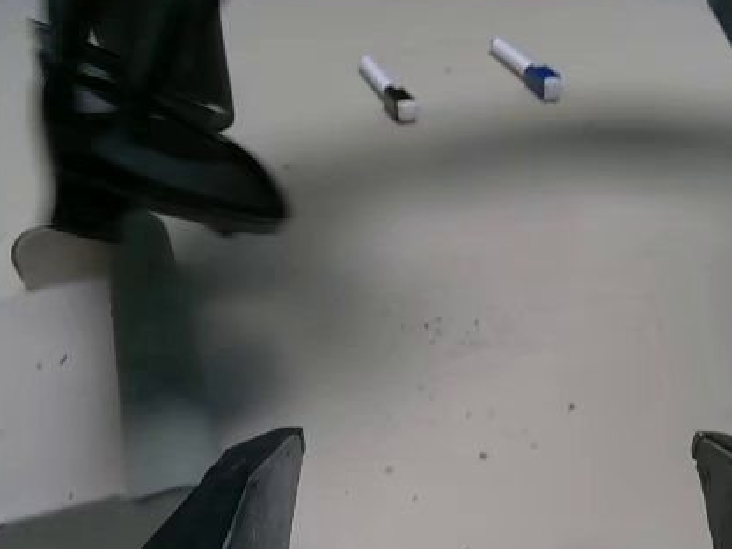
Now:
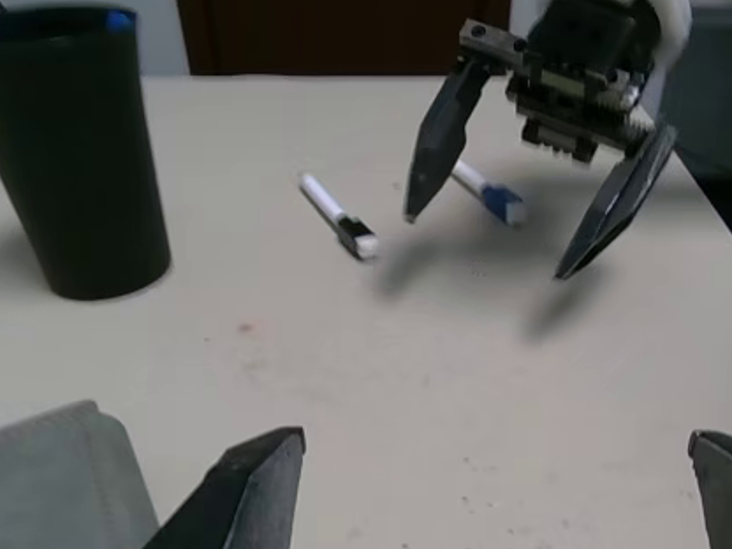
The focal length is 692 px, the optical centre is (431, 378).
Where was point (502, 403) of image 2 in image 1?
[499, 225]
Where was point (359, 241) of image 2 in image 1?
[400, 105]
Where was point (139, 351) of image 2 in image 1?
hidden
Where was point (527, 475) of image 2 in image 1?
[506, 273]
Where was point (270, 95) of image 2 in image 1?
[349, 1]
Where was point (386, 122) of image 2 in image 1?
[452, 22]
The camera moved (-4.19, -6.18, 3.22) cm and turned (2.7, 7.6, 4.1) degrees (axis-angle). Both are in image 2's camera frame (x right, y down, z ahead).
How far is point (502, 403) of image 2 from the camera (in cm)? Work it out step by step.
Match in image 1: (499, 225)
Lens distortion: small
Without the rotation = (499, 225) rotated by (-2.7, -7.6, -4.1) degrees = (397, 258)
Parallax in y = 258 - 403 = -145 px
Pixels from centre = 258 - 378 = -120 px
Depth = (focal length × move down - pixels from centre × move ahead) / parallax = (692 × (-6.18) - (-120) × 3.22) / (-145) = (-4276.56 - (-386.4)) / (-145) = -3890.16 / (-145) = 26.8 cm
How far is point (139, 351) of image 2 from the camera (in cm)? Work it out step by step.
Match in image 1: hidden, so can't triangulate
Depth by eye ≈ 29.5 cm
